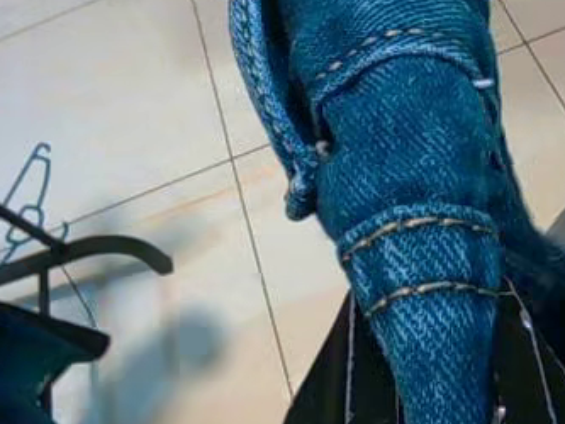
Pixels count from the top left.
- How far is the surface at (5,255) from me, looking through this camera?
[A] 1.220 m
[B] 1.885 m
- A
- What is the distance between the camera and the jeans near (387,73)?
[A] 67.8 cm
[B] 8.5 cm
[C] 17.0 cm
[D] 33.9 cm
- B
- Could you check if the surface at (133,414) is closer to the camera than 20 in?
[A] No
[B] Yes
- A
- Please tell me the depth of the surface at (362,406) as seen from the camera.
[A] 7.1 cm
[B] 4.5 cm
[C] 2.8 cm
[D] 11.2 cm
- A
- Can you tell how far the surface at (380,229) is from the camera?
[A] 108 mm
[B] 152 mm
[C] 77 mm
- C
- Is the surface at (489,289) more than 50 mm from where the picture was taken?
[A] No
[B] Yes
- B
